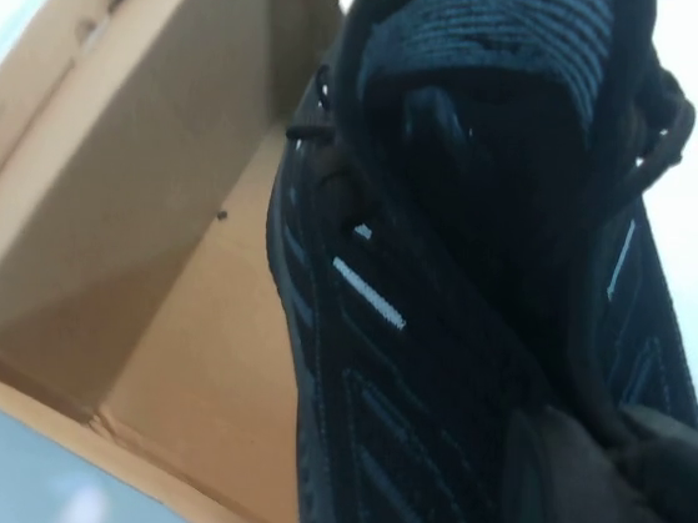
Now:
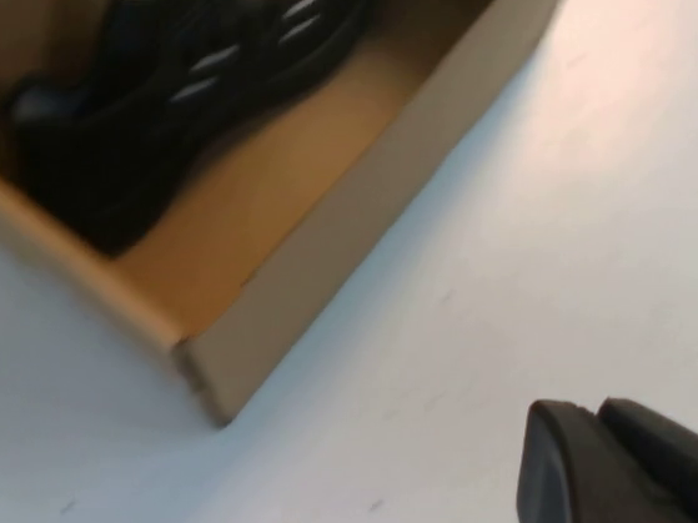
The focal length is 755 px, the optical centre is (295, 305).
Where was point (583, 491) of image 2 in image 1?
on the gripper
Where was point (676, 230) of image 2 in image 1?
out of view
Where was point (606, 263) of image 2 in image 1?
out of view
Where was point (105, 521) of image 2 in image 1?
out of view
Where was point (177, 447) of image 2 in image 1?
out of view
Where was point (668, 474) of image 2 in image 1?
on the gripper
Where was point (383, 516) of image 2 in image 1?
out of view
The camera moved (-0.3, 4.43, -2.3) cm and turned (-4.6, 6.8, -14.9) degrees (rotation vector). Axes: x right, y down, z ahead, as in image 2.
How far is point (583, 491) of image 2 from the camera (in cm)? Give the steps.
Match in image 1: it moves with the camera, so can't triangulate
Estimated depth ≈ 8.6 cm
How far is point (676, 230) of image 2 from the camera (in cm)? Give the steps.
Match in image 1: out of view, so can't triangulate
Estimated depth ≈ 43.2 cm
